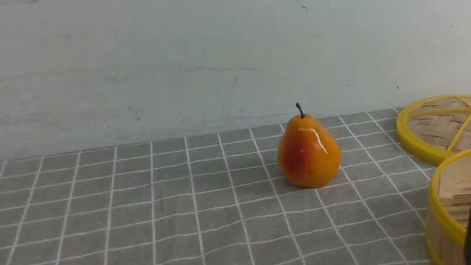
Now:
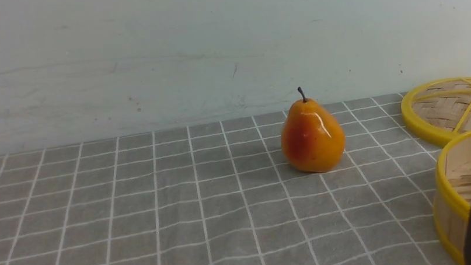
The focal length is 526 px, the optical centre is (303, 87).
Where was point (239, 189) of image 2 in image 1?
[234, 203]
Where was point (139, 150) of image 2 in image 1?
[137, 160]
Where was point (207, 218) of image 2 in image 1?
[203, 231]
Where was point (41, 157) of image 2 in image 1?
[40, 164]
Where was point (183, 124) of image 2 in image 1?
[181, 135]
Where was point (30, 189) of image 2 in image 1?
[28, 197]
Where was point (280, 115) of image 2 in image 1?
[277, 128]
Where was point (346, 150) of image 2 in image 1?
[341, 165]
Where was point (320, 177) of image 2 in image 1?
[315, 192]
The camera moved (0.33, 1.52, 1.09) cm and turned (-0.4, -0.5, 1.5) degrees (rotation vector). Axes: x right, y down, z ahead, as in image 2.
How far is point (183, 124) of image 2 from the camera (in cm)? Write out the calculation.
In image 1: (181, 135)
Lens distortion: small
Corrected for the turn = (181, 135) rotated by (0.4, 0.5, -1.5) degrees = (187, 134)
Parallax in y = 134 - 124 = 10 px
Pixels from centre = 134 - 87 = 47 px
Depth = (focal length * move down - pixels from centre * move ahead) / parallax = (526 * 1.52 - 47 * 1.09) / 10 = (799.52 - 51.23) / 10 = 748.29 / 10 = 74.8 cm
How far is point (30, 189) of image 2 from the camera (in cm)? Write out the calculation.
In image 1: (28, 197)
Lens distortion: small
Corrected for the turn = (28, 197) rotated by (0.4, 0.5, -1.5) degrees = (37, 200)
Parallax in y = 200 - 189 = 11 px
Pixels from centre = 200 - 87 = 113 px
Depth = (focal length * move down - pixels from centre * move ahead) / parallax = (526 * 1.52 - 113 * 1.09) / 11 = (799.52 - 123.17) / 11 = 676.35 / 11 = 61.5 cm
